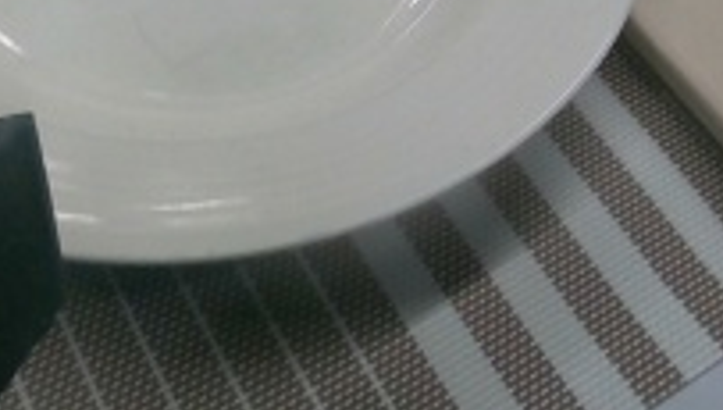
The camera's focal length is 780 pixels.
lens-to-point at column 112, row 76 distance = 19 centimeters
the point at column 5, row 361 distance from viewpoint = 8 centimeters
depth reading for the point at column 133, row 98 = 18 centimeters
